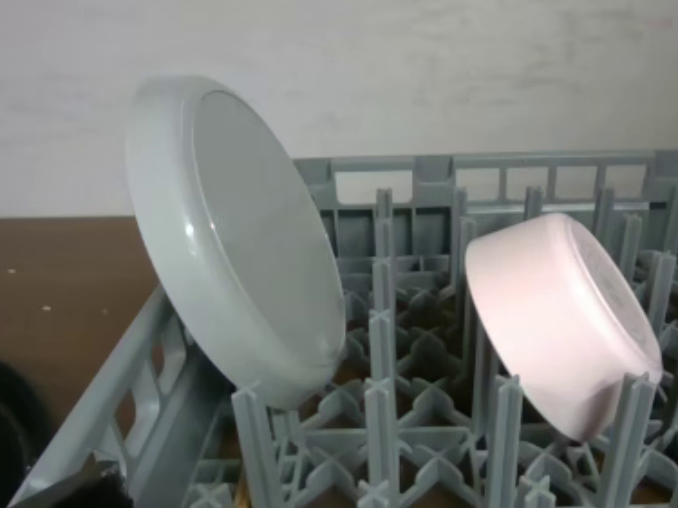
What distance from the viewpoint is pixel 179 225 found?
241 mm

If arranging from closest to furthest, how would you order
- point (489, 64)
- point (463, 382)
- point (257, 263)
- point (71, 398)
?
point (257, 263) → point (463, 382) → point (71, 398) → point (489, 64)

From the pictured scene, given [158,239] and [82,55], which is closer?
[158,239]

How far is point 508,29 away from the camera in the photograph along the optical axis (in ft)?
1.766

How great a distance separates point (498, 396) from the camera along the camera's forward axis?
227 millimetres

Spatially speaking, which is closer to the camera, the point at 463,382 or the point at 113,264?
the point at 463,382

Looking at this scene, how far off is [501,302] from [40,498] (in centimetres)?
21.2

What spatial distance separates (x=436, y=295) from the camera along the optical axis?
0.436 meters

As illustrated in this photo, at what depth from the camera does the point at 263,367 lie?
26.0 cm

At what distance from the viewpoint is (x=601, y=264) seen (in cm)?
28.3

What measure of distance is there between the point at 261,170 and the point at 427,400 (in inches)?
6.27

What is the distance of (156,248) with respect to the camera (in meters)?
0.240

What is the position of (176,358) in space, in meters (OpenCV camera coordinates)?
(-0.081, 0.053, 0.306)

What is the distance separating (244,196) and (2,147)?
0.467 meters

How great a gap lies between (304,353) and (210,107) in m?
0.128

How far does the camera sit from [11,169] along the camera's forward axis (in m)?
0.660

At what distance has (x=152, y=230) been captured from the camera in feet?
0.791

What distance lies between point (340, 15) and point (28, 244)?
38.2 centimetres

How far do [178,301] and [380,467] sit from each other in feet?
0.360

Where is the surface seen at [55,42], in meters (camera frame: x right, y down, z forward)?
(-0.266, -0.200, 0.595)

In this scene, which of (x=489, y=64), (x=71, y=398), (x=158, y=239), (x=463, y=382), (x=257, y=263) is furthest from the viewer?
(x=489, y=64)

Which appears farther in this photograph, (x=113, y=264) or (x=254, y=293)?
(x=113, y=264)

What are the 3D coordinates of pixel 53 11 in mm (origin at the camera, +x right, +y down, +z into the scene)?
(-262, -223, 583)
